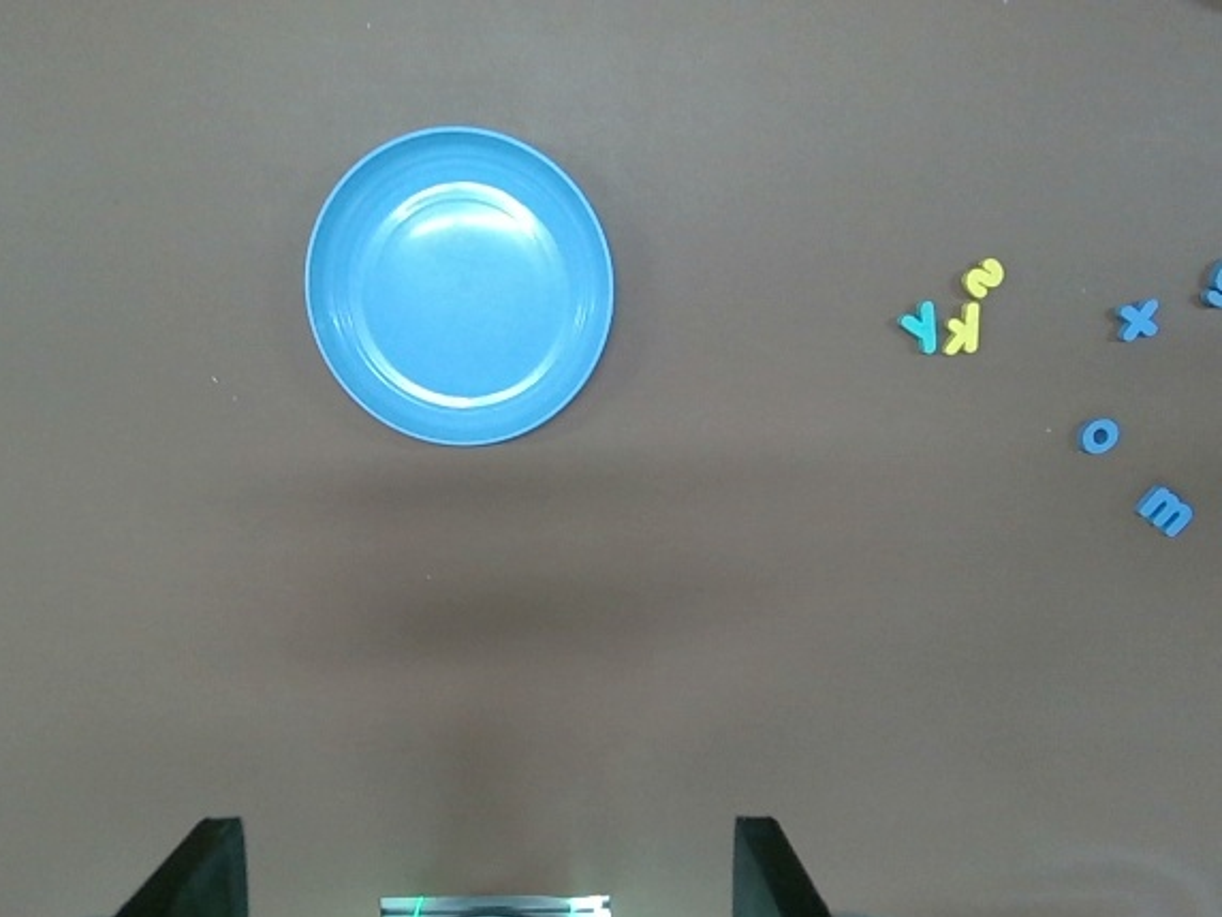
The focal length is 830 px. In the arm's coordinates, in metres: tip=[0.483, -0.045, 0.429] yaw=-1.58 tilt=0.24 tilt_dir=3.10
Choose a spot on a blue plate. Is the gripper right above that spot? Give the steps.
Blue plate: at (460, 272)
Where the gripper would land: (532, 413)
Error right in the image ≈ -0.046 m
Error up in the image ≈ 0.093 m
Image right, in the arm's axes = (cos(yaw), sin(yaw)) = (cos(-1.58), sin(-1.58)) = (-0.009, -1.000)
Image up, in the arm's axes = (-sin(yaw), cos(yaw)) = (1.000, -0.009)
Move = error right · image right + error up · image up = -0.046 · (-0.009, -1.000) + 0.093 · (1.000, -0.009) = (0.093, 0.045) m
Goal = tip + move = (0.483, -0.045) + (0.093, 0.045) = (0.576, 0.000) m
Distance to move = √(0.093² + 0.045²) = 0.103 m
Lined up (within 0.02 m)? 0.103 ≥ 0.02, so no
